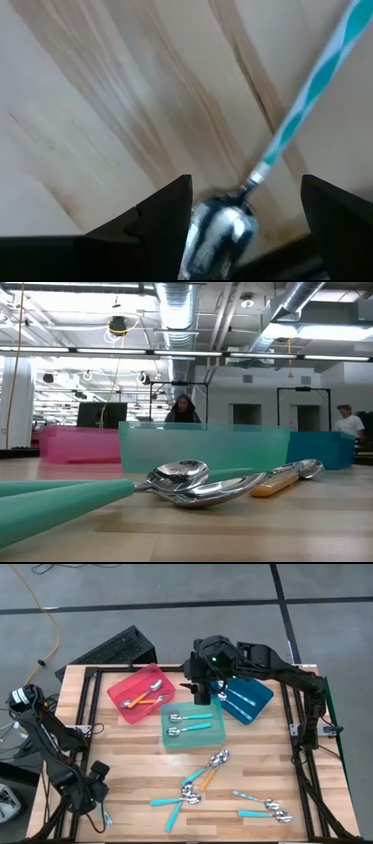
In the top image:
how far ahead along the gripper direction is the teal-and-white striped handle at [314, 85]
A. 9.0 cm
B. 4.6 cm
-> B
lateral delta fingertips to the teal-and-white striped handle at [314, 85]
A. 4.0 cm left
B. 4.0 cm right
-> B
